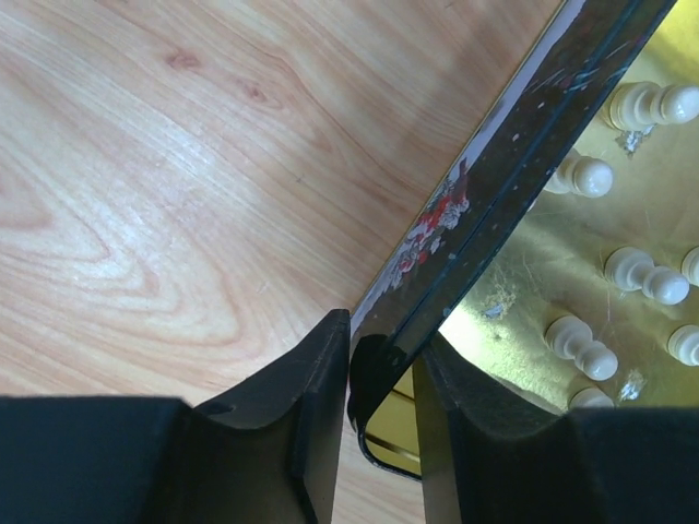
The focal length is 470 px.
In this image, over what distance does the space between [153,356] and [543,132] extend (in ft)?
0.466

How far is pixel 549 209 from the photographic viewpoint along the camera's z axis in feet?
0.541

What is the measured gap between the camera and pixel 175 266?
0.158 metres

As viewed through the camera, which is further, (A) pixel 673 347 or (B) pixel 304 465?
(A) pixel 673 347

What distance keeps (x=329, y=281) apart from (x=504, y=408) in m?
0.097

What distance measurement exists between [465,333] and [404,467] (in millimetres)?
67

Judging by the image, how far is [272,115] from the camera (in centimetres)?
14.7

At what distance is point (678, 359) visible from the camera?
0.624ft

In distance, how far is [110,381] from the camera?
16.8 centimetres

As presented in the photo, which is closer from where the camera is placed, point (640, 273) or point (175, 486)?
point (175, 486)

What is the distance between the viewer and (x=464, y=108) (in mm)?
152

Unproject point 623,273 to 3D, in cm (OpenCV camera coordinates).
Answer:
(10.4, 0.4, 17.2)

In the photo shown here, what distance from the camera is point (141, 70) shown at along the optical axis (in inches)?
5.50

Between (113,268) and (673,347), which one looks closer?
(113,268)

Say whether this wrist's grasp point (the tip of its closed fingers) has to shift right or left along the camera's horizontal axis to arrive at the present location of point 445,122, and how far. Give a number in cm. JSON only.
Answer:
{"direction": "right", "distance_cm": 2.2}

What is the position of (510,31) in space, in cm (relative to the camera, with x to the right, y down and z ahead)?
(5.1, -7.3, 14.6)

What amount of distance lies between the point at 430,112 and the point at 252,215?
0.066 metres

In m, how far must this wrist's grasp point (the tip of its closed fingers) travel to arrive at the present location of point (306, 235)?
0.039

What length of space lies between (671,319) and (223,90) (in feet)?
0.628

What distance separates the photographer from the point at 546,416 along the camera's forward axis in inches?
2.90

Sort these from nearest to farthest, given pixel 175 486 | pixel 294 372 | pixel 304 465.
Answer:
1. pixel 175 486
2. pixel 304 465
3. pixel 294 372

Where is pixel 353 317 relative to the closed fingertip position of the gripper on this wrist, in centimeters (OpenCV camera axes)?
(-0.8, -0.1, 1.8)

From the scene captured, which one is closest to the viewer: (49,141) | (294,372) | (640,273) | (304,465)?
(304,465)

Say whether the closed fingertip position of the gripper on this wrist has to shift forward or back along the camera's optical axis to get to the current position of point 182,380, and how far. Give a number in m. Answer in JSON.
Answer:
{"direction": "forward", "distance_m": 0.022}

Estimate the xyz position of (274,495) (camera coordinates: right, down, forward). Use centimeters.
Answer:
(-0.9, 2.9, 5.8)

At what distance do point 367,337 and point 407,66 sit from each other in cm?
8.4

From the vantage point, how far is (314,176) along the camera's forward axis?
0.154 metres
